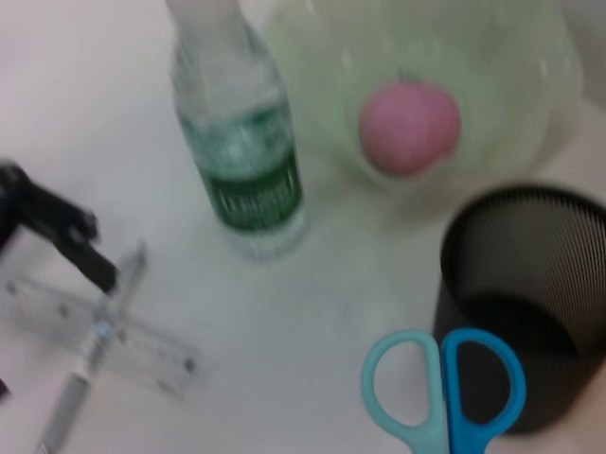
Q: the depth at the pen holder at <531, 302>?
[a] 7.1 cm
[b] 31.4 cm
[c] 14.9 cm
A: b
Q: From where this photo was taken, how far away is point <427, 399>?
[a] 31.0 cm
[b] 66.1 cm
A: a
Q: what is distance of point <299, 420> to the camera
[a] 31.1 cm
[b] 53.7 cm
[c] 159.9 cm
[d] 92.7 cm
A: a
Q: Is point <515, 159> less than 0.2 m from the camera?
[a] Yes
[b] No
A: b
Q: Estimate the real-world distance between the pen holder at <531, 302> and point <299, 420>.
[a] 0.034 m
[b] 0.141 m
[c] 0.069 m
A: b
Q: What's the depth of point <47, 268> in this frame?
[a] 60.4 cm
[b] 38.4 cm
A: b
